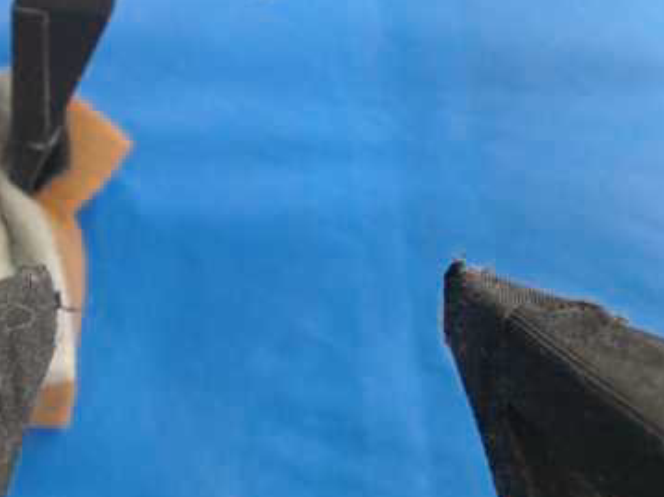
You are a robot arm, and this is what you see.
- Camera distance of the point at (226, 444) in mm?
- 328mm
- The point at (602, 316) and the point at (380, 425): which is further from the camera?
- the point at (380, 425)
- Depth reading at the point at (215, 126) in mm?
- 372mm
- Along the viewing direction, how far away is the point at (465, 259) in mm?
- 364mm
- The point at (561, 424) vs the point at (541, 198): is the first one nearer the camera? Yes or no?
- yes
